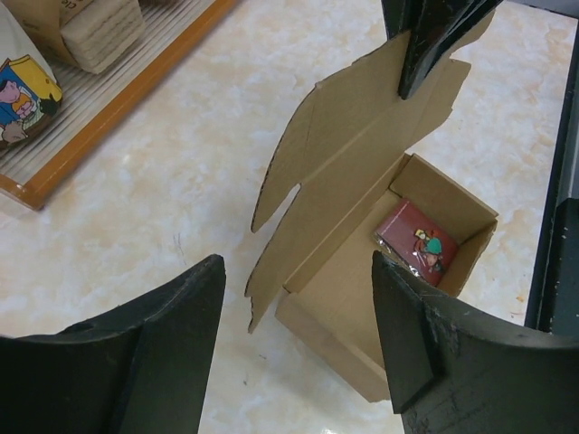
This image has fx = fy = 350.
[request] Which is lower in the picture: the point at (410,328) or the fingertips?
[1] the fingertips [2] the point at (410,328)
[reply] [2]
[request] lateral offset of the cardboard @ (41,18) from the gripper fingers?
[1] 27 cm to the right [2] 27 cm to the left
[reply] [2]
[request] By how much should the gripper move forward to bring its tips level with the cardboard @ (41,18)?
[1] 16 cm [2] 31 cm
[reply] [2]
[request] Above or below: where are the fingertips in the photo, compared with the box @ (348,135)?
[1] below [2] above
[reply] [1]
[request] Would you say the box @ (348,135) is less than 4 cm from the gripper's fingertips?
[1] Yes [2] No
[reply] [2]
